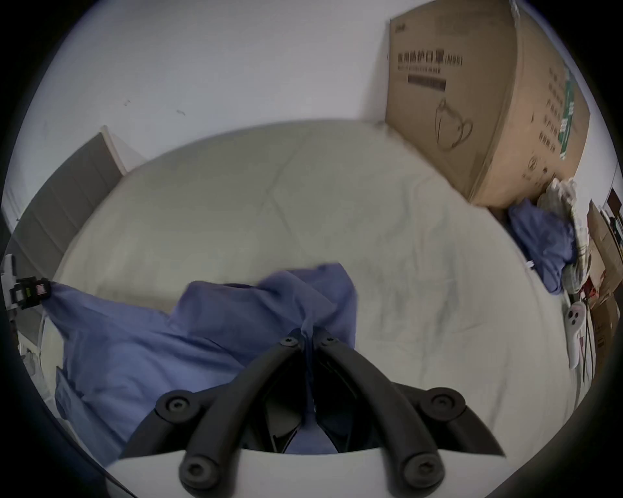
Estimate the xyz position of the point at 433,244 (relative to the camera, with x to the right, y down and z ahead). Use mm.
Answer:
(163, -6, 212)

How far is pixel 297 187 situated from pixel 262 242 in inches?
4.85

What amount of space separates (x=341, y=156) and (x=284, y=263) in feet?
0.974

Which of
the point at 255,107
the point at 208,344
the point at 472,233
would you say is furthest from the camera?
the point at 255,107

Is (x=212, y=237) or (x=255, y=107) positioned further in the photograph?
(x=255, y=107)

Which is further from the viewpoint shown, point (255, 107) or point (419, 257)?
point (255, 107)

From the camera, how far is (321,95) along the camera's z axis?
0.582 meters

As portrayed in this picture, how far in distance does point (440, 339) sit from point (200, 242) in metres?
0.319

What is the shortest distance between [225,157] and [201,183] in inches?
5.33

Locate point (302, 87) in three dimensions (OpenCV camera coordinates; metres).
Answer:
(-0.035, -0.651, 0.550)

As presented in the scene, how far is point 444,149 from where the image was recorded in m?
0.326

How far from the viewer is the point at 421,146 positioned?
42.2cm

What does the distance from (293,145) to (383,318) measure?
449 millimetres

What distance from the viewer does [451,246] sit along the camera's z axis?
20.9 cm

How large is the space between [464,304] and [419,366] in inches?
3.70

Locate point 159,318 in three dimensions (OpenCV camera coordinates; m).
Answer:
(-0.156, 0.070, 0.138)

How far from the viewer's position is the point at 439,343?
0.453 feet

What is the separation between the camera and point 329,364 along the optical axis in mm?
73

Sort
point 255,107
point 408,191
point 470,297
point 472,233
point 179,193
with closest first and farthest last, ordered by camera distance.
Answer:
point 470,297 < point 472,233 < point 408,191 < point 179,193 < point 255,107

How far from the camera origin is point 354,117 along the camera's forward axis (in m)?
0.653

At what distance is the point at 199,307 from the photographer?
14.3 cm

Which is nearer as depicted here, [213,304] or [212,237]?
[213,304]

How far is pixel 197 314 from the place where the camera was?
0.140m
